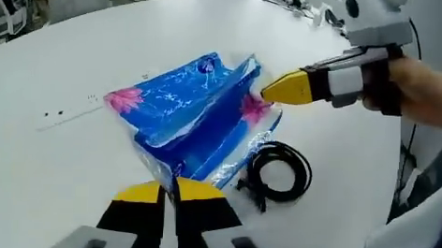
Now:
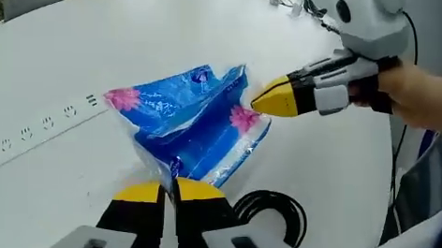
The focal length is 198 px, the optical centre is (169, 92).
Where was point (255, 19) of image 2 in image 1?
[277, 28]
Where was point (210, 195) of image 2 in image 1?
on the gripper
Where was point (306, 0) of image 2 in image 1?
[327, 11]
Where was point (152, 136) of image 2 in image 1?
moved
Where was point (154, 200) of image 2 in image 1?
on the gripper
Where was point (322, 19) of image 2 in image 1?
[341, 28]
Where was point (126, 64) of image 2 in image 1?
[172, 56]
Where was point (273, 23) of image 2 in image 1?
[294, 32]
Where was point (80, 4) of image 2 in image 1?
[127, 11]
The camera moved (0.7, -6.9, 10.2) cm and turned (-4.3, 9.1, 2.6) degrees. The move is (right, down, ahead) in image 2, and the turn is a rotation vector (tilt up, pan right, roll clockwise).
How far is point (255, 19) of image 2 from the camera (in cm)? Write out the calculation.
In image 1: (277, 28)
Lens distortion: too large to triangulate
Depth by eye ≈ 62.7 cm
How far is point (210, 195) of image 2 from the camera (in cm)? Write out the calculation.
In image 1: it moves with the camera, so can't triangulate
Depth by eye ≈ 8.8 cm
